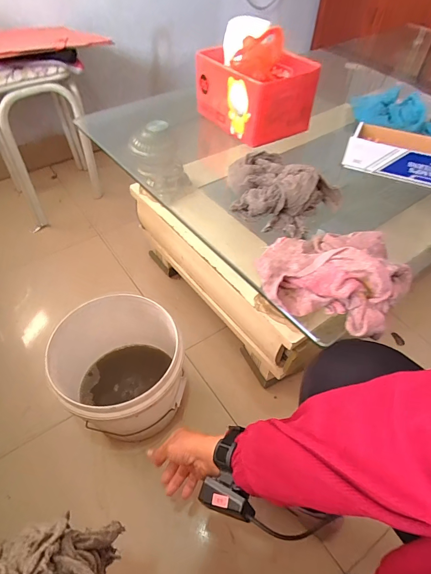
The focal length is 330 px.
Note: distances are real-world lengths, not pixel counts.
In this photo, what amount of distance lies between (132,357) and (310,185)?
549 millimetres

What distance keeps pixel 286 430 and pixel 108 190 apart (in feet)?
3.995

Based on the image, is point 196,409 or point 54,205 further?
point 54,205

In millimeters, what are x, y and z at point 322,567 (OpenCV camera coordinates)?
(206, 544, 605)

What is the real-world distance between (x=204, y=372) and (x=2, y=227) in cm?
93.1

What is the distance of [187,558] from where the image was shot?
0.615m

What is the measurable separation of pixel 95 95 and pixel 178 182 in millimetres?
797

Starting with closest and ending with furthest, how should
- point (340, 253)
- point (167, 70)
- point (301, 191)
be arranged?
point (340, 253), point (301, 191), point (167, 70)

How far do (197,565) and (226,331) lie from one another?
0.517 m

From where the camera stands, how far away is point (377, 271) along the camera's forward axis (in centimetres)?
41.7

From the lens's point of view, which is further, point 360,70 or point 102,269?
point 360,70

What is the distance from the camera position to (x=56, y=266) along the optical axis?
1.169 m

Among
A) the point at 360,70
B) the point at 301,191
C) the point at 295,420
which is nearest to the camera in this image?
the point at 295,420

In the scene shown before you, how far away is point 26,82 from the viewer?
94.1cm

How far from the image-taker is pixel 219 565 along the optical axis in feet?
2.007

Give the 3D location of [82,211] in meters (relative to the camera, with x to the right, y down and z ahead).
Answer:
(-0.501, -0.282, 1.267)

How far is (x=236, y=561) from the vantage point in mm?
616

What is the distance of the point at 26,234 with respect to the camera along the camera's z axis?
47.40 inches

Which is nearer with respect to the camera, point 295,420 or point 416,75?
point 295,420

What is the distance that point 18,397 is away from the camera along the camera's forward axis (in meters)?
0.805

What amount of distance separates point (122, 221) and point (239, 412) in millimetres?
826

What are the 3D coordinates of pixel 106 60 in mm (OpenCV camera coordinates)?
(-387, -794, 1226)

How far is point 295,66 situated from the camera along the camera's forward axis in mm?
757
